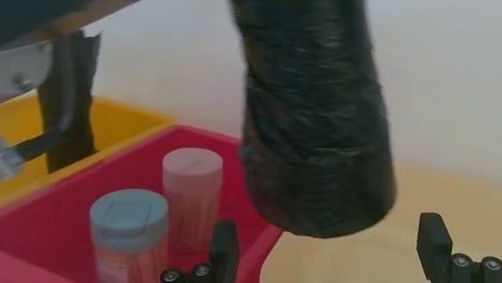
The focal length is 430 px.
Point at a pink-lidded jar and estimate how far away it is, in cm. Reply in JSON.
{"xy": [193, 170], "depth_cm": 34.5}
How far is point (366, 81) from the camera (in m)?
0.15
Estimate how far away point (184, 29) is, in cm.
46.5
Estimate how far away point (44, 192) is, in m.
0.31
